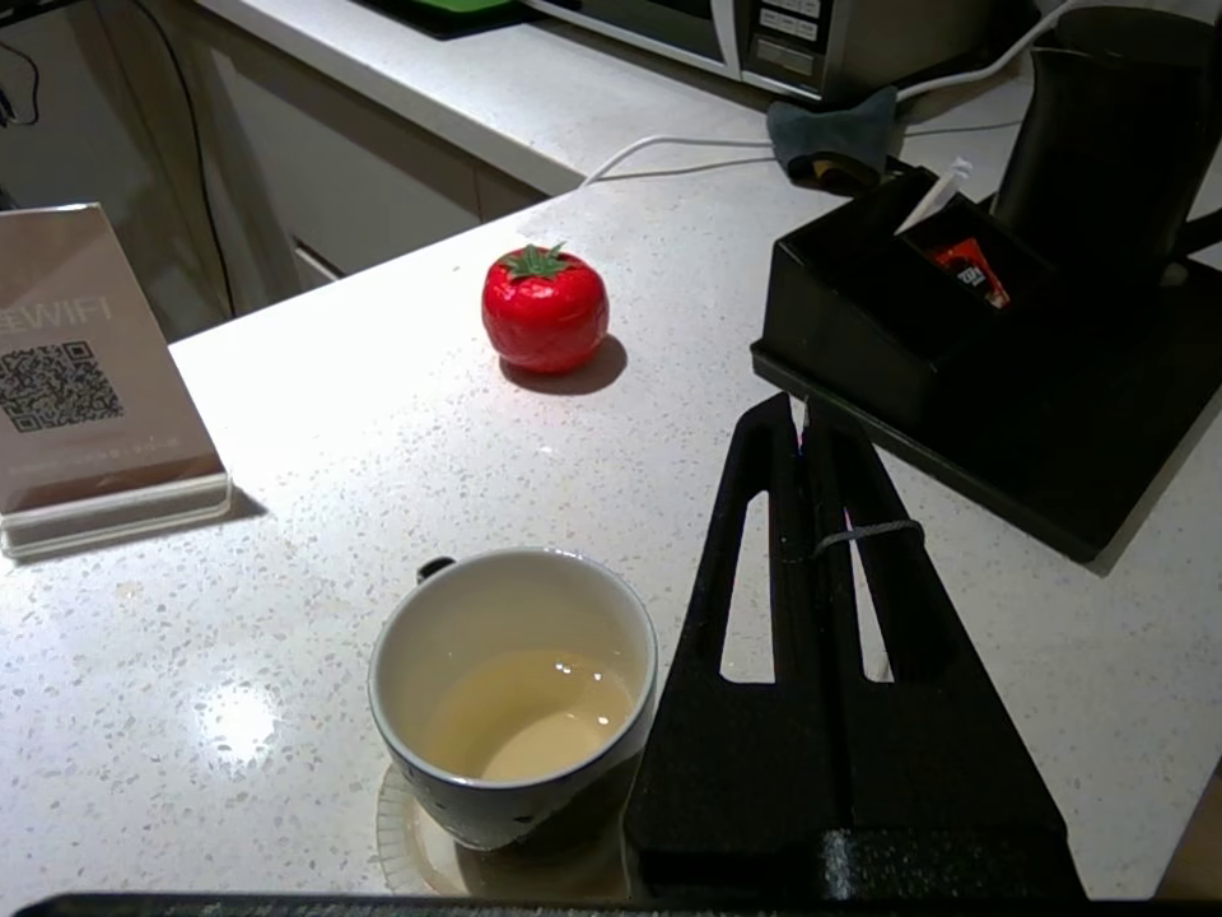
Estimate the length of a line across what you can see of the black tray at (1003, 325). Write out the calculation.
Actual size ≈ 25.9 cm
Edge pixels: (820, 218), (1185, 432)
Apparent size = sqrt((1185 - 820)^2 + (432 - 218)^2) = 423 px
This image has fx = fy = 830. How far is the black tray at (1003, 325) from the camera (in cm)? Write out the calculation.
Depth = focal length * actual size / apparent size = 830 * 25.9 / 423 = 50.8 cm
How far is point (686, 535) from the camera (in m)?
0.434
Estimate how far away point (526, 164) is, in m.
0.763
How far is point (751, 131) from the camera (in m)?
0.799
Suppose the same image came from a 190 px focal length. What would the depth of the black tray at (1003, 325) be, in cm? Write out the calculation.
Depth = focal length * actual size / apparent size = 190 * 25.9 / 423 = 11.6 cm
